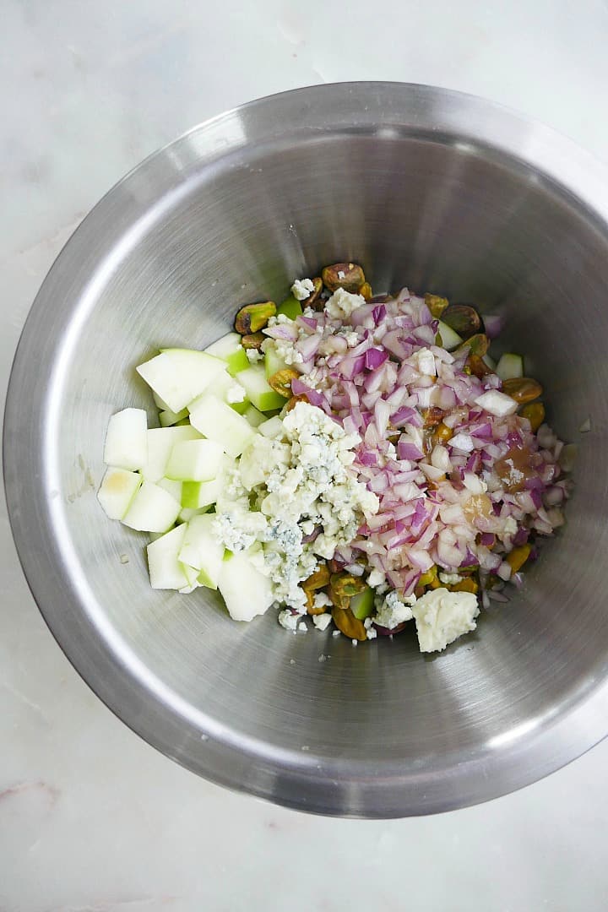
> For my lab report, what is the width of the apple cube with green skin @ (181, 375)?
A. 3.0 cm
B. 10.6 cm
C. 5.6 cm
A
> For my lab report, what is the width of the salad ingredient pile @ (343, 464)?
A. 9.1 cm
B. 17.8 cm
B
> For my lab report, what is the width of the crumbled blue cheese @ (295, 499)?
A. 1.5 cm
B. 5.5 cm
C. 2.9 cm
B
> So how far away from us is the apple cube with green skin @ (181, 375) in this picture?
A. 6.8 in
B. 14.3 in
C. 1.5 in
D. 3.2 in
B
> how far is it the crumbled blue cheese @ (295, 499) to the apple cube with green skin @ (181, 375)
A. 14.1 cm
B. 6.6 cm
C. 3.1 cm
B
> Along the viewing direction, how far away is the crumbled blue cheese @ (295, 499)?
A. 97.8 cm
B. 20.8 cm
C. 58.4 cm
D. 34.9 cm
D
